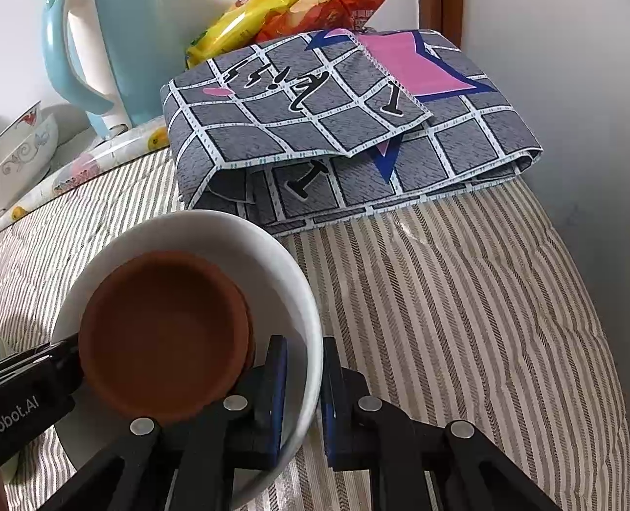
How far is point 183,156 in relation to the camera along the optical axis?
154mm

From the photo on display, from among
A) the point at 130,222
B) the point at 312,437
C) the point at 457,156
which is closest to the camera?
the point at 312,437

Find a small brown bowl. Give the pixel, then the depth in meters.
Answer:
[165,341], 0.107 meters

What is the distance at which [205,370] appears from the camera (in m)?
0.10

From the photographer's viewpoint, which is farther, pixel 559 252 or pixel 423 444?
pixel 559 252

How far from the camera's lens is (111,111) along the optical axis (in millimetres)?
233

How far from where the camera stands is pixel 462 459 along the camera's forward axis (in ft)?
0.17

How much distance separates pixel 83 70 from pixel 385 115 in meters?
0.30

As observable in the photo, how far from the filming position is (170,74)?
258 mm

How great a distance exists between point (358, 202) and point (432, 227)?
0.163 ft

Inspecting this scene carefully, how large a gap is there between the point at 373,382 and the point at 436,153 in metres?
0.15

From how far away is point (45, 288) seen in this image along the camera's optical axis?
0.614 feet

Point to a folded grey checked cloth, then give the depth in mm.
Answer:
[346, 126], 188 mm

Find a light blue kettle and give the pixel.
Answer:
[96, 43]

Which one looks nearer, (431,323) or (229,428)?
(229,428)

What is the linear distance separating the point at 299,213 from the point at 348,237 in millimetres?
33

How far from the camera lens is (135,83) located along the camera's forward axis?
0.23 m

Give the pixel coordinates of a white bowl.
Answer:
[267,258]

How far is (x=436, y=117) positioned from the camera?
188 mm

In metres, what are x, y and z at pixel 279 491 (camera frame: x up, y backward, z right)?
(-0.109, -0.107, -0.015)

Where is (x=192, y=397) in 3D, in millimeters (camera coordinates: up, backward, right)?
(-52, -96, -45)
